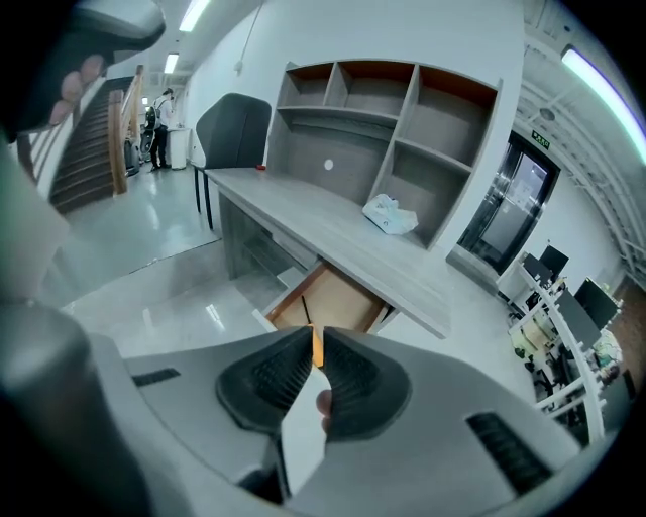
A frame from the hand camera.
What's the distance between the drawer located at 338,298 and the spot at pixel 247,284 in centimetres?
84 centimetres
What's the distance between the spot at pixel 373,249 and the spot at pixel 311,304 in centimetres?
20 centimetres
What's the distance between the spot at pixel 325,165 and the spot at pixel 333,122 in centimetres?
20 centimetres
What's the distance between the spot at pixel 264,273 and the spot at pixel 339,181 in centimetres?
83 centimetres
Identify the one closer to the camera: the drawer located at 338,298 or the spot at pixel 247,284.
The drawer located at 338,298
